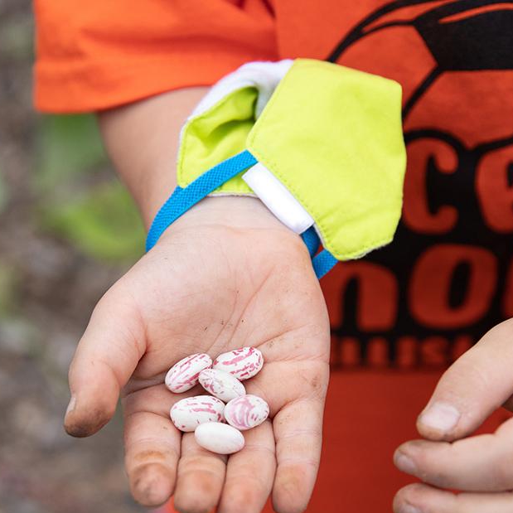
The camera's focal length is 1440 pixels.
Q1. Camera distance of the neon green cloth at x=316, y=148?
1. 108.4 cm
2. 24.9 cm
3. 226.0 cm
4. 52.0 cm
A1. 4. 52.0 cm

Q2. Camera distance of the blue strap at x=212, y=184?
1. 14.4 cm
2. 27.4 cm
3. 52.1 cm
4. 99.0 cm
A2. 3. 52.1 cm

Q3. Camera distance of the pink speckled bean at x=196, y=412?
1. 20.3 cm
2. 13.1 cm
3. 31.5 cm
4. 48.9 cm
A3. 4. 48.9 cm

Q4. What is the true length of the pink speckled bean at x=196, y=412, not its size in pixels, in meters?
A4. 0.018 m.

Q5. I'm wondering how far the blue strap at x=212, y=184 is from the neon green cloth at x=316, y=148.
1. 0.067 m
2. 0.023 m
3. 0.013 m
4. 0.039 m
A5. 4. 0.039 m

